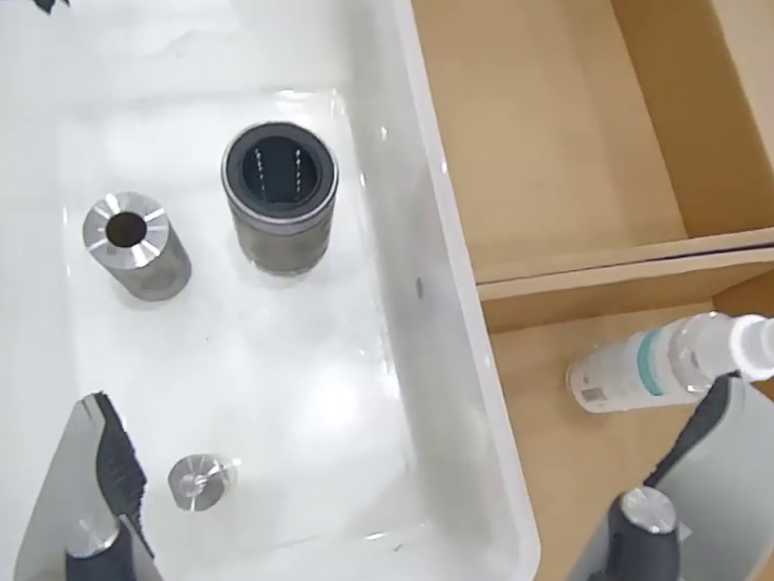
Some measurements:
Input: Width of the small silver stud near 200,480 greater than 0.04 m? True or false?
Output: false
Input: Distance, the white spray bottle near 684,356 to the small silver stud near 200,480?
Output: Best guess: 21.5 cm.
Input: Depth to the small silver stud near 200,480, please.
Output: Looks like 21.7 cm.
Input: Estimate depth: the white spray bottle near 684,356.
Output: Somewhere near 20.8 cm.
